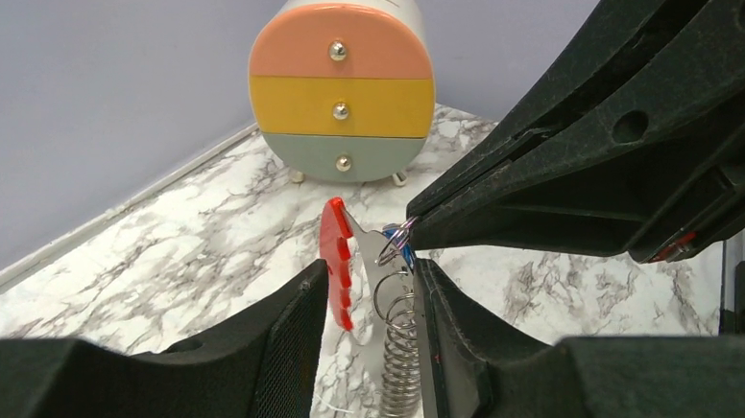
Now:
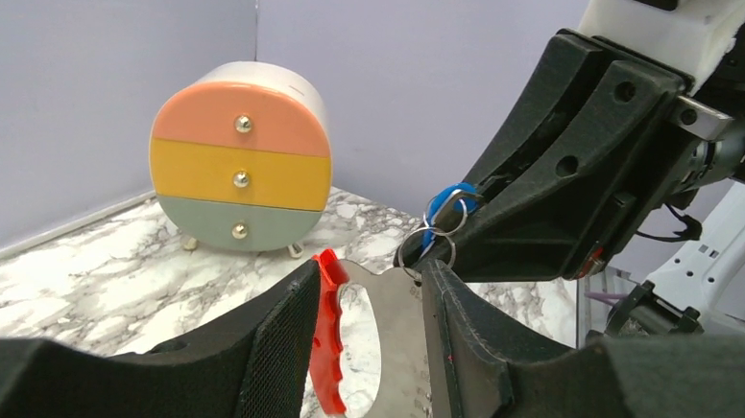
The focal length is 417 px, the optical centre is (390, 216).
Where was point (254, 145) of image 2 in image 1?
[351, 72]
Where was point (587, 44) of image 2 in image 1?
moved
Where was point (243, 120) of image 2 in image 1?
[337, 46]
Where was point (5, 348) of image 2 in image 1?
on the gripper
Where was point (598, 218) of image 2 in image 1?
moved
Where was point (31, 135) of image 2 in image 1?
[146, 82]
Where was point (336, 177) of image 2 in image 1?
[438, 96]
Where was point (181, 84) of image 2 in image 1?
[270, 6]
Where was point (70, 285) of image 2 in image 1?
[201, 222]
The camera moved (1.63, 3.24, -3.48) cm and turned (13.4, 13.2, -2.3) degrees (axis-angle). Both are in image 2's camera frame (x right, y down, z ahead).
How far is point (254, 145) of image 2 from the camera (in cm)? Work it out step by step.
Match in image 1: (351, 72)
Lens distortion: small
Corrected for the turn = (351, 72) rotated by (-13.4, -13.2, 2.3) degrees = (259, 168)
Disparity in y = 168 − 145 = 23 px
Pixels from centre = 168 − 216 = -48 px
Depth = (focal length × move down − pixels from centre × move ahead) / disparity = (417 × 3.24 − (-48) × (-3.48)) / 23 = (1351.08 − 167.04) / 23 = 1184.04 / 23 = 51.5 cm
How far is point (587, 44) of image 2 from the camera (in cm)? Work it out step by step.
Match in image 1: it moved, so can't triangulate
Estimated depth ≈ 16.6 cm
